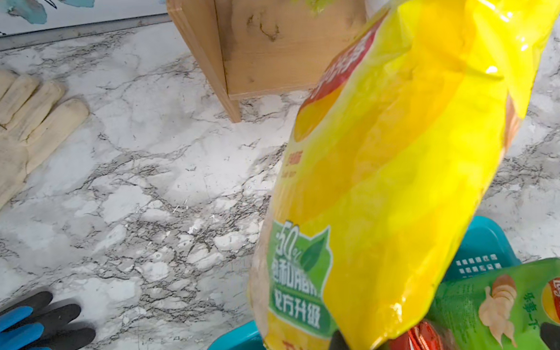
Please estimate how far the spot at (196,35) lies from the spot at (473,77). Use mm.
299
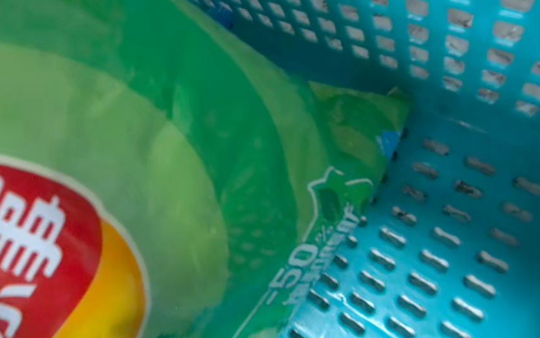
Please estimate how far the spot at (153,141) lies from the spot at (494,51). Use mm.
93
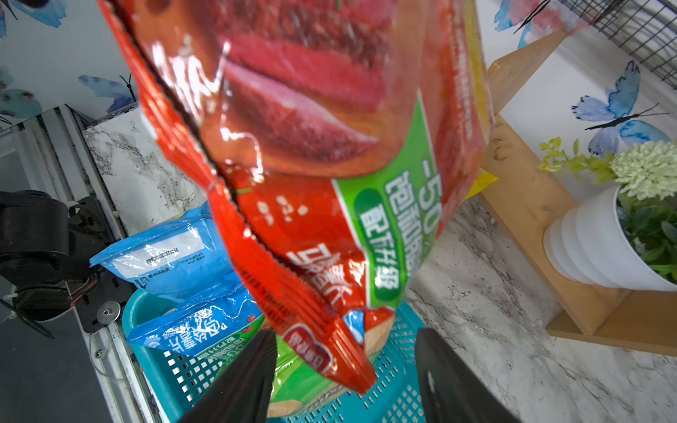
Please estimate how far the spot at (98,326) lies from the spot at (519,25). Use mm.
817
